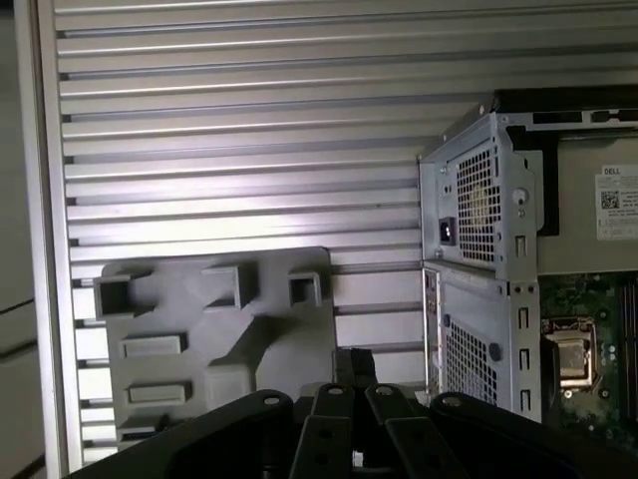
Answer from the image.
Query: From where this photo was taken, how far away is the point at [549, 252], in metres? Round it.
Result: Estimated at 0.22 metres.
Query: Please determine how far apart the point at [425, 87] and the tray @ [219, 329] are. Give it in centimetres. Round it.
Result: That's roughly 30 centimetres.
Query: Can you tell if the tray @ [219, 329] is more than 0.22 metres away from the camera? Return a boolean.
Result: True
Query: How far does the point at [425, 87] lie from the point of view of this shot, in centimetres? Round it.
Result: 37 centimetres.
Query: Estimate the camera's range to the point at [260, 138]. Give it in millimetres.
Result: 374 millimetres from the camera.
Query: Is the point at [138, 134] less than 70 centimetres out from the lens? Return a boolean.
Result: True
